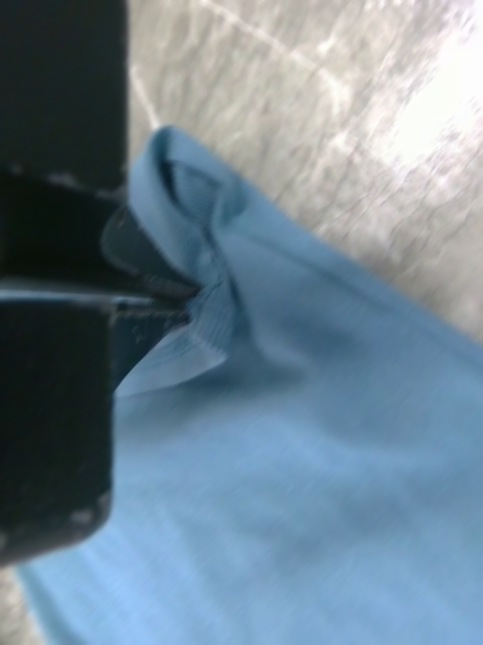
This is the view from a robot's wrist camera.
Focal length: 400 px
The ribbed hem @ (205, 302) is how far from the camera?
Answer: 15.2cm.
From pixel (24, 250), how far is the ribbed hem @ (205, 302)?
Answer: 9.2cm.
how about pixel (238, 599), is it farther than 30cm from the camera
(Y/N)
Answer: N.
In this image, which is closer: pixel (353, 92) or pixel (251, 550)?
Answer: Pixel (353, 92).
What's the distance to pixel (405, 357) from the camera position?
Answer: 12.3cm.
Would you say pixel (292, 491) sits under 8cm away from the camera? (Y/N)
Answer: N.
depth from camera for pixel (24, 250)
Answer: 6.3cm.
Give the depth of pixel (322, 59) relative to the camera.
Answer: 12.4cm.
